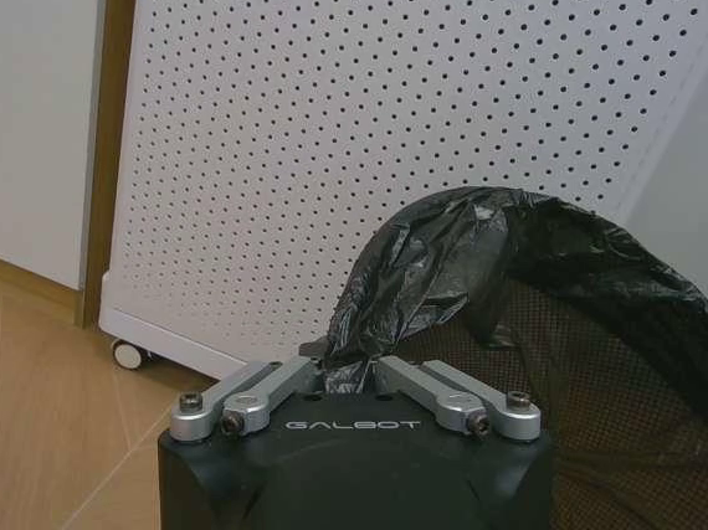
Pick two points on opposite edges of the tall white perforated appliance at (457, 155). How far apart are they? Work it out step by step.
Physical span ≈ 55.9 cm
Endpoints: (122, 155), (657, 155)
Span in the image = 657 - 122 = 535 px
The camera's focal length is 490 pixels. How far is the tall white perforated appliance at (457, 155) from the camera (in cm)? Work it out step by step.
Depth = focal length × physical span / span in the image = 490 × 55.9 / 535 = 51.2 cm
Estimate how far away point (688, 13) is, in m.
0.388
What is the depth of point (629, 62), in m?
0.408
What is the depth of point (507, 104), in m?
0.445
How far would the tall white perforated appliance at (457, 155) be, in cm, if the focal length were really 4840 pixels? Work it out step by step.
Depth = focal length × physical span / span in the image = 4840 × 55.9 / 535 = 505.7 cm
